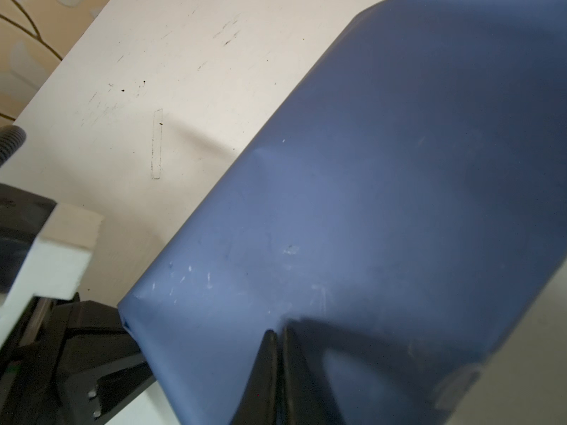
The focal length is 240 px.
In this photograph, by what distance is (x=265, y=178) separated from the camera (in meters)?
0.12

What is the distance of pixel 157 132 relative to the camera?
266mm

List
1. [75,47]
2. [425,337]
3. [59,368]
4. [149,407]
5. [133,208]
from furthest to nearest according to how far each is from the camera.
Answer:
[75,47]
[133,208]
[149,407]
[59,368]
[425,337]

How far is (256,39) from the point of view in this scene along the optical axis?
0.26m

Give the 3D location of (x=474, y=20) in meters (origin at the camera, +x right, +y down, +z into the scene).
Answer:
(0.088, -0.083, 0.109)

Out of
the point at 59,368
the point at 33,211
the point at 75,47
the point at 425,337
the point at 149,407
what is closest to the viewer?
the point at 425,337

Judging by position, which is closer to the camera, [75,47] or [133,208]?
[133,208]

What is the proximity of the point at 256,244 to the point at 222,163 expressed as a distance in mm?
137

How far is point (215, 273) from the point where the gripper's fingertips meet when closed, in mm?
39

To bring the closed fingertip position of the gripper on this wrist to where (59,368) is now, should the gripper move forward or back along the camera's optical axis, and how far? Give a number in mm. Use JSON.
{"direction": "forward", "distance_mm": 27}

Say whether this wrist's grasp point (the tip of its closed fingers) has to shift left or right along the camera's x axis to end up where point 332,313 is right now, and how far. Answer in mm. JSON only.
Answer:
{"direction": "right", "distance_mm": 21}

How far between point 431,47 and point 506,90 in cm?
3.6

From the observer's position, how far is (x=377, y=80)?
0.11m

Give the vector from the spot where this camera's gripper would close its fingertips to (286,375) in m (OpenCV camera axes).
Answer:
(0.004, -0.001, -0.020)

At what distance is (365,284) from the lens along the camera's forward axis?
8.9 cm

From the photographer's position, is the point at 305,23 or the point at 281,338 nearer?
the point at 281,338

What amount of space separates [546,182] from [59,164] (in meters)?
0.45

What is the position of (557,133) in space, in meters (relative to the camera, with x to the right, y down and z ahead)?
(0.099, -0.027, 0.087)

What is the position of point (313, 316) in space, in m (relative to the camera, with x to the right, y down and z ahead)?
(0.011, 0.037, 0.091)

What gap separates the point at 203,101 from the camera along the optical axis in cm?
25.8

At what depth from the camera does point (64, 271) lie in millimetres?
104

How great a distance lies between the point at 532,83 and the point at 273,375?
14.0 cm

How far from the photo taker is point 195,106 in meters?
0.26

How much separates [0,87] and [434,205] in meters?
0.66

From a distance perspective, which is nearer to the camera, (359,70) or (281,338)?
(281,338)

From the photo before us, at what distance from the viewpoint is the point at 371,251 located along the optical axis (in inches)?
3.62

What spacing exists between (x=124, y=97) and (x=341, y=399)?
1.242 feet
